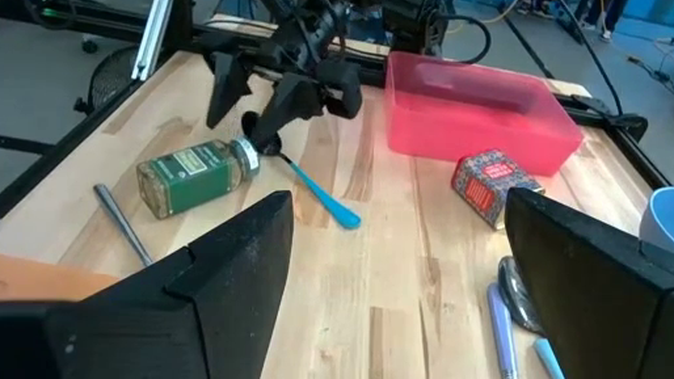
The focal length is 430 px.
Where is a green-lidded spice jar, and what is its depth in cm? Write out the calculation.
Position in the image: (192, 176)
Opposite edges: (140, 194), (257, 155)
Size in pixels = √((257 - 140)² + (194 - 155)²) = 123 px
Real size ≈ 11.1 cm
Depth = focal length × real size / size in pixels = 430 × 11.1 / 123 = 38.8 cm
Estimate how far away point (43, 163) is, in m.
0.407
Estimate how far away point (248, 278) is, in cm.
7.7
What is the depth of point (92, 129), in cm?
47.0
